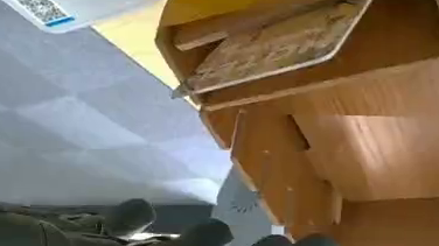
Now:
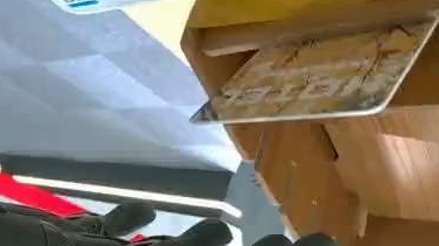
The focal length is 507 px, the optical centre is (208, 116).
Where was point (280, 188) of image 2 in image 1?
[257, 175]
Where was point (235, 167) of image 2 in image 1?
[214, 197]
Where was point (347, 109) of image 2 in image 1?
[303, 61]
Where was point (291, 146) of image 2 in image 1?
[263, 136]
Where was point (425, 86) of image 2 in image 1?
[373, 55]
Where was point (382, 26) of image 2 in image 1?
[329, 2]
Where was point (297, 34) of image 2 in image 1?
[258, 19]
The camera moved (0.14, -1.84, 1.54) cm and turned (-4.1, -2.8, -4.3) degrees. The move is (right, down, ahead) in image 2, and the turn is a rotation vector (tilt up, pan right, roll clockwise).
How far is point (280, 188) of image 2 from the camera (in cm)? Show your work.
In image 1: (257, 175)
Lens distortion: small
Corrected for the turn = (257, 175) rotated by (4.1, 2.8, 4.3) degrees = (279, 143)
Shift in y = 143 − 188 = -45 px
Pixels from centre = 143 − 116 = 27 px
Depth = (focal length × move down − pixels from centre × move ahead) ÷ shift = (507 × (-1.84) − 27 × 1.54) ÷ (-45) = (-932.88 − 41.58) ÷ (-45) = -974.46 ÷ (-45) = 21.7 cm
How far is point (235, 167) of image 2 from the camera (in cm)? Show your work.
In image 1: (214, 197)
Lens distortion: small
Corrected for the turn = (214, 197) rotated by (4.1, 2.8, 4.3) degrees = (234, 161)
Shift in y = 161 − 167 = -6 px, too small to triangulate
Depth by eye ≈ 294.2 cm
